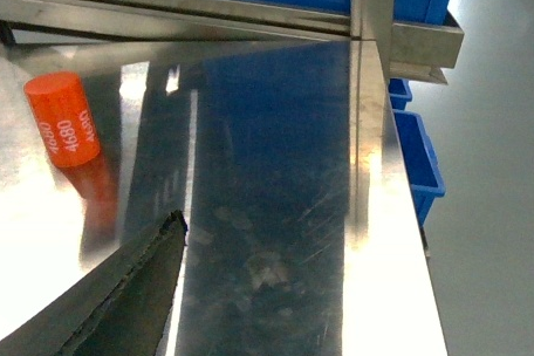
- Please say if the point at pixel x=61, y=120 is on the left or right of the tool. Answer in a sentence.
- With the gripper as reference, the point at pixel x=61, y=120 sits to the left.
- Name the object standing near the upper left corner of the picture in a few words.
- orange cylinder with printed digits
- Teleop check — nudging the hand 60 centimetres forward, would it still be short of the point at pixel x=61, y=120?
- Nope.
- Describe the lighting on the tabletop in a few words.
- bright, with glare and reflections
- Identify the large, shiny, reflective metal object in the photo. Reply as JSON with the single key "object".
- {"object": "metal table"}
